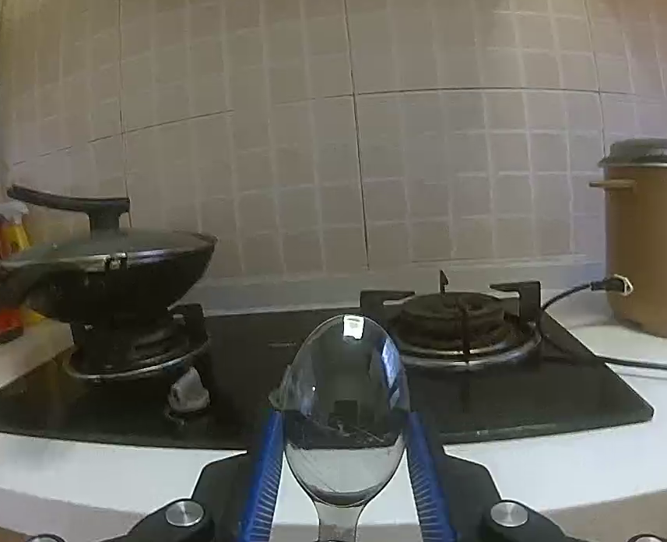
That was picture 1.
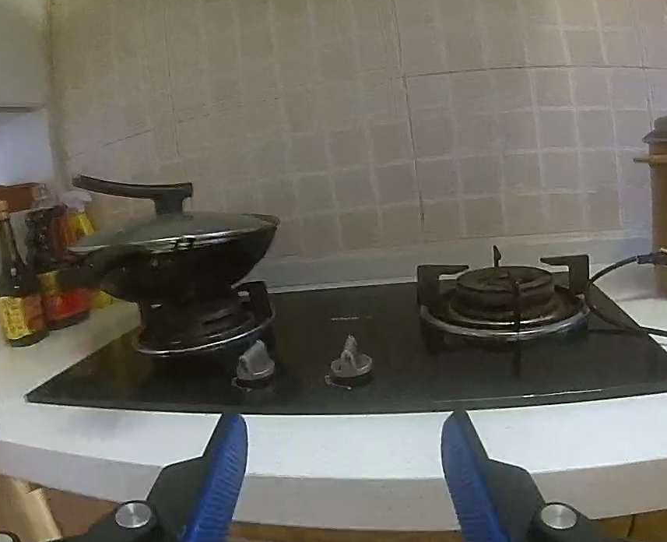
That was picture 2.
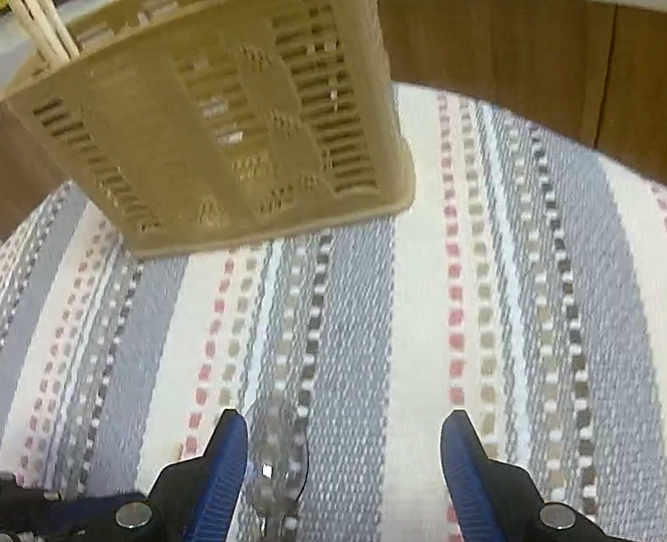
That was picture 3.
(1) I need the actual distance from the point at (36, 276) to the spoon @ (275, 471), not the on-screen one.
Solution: Somewhere around 26.1 cm.
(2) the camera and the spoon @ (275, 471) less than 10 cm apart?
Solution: Nope.
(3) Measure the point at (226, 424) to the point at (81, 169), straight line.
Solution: Around 19.3 cm, point to point.
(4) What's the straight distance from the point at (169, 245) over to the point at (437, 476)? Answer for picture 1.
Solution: About 50.9 cm.
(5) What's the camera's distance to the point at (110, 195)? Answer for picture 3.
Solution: Looks like 25.5 cm.
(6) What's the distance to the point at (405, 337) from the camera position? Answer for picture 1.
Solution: Roughly 54.4 cm from the viewpoint.
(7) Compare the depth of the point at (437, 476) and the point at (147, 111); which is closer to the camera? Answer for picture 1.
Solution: That's the point at (437, 476).
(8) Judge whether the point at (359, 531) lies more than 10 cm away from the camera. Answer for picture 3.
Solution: Yep.
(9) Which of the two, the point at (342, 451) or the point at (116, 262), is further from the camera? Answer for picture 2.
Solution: The point at (116, 262) is more distant.
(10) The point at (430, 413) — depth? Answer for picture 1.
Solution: Roughly 38.9 cm.
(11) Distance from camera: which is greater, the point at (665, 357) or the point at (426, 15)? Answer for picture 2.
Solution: The point at (426, 15) is further.
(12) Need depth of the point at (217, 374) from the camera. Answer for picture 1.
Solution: 52.3 cm.
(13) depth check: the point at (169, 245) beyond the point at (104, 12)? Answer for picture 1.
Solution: Nope.
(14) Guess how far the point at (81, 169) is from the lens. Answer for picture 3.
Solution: Depth: 23.6 cm.
